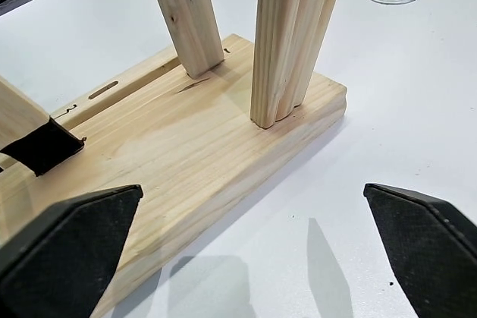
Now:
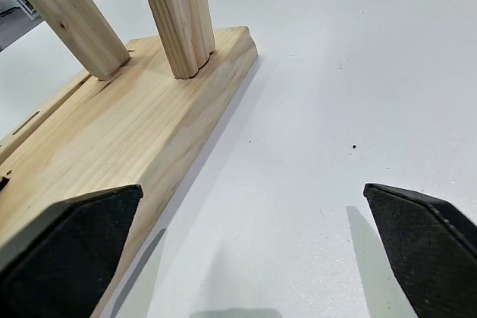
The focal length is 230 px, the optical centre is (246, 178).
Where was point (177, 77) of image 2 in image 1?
[252, 120]
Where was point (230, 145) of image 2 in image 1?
[271, 212]
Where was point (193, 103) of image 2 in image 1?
[254, 163]
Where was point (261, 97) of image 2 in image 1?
[323, 172]
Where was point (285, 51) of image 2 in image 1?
[374, 126]
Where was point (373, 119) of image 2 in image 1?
hidden
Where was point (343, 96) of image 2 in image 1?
hidden
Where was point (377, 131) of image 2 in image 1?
hidden
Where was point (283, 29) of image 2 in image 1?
[385, 94]
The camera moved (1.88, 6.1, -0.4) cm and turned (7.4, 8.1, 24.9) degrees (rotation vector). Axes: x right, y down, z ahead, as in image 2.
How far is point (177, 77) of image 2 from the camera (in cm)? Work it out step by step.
Same point in image 1: (252, 120)
Lens distortion: small
Without the rotation = (252, 120) rotated by (-7.4, -8.1, -24.9) degrees = (202, 159)
Parallax in y = 159 - 77 = 82 px
Pixels from centre = 159 - 178 = -19 px
Depth = (focal length * move down - pixels from centre * move ahead) / parallax = (230 * 6.1 - (-19) * (-0.4)) / 82 = (1403 - 7.6) / 82 = 1395.4 / 82 = 17.0 cm
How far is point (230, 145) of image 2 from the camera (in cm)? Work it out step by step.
Same point in image 1: (271, 212)
Lens distortion: small
Without the rotation = (271, 212) rotated by (-7.4, -8.1, -24.9) degrees = (258, 235)
Parallax in y = 235 - 145 = 90 px
Pixels from centre = 235 - 178 = 57 px
Depth = (focal length * move down - pixels from centre * move ahead) / parallax = (230 * 6.1 - 57 * (-0.4)) / 90 = (1403 - (-22.8)) / 90 = 1425.8 / 90 = 15.8 cm
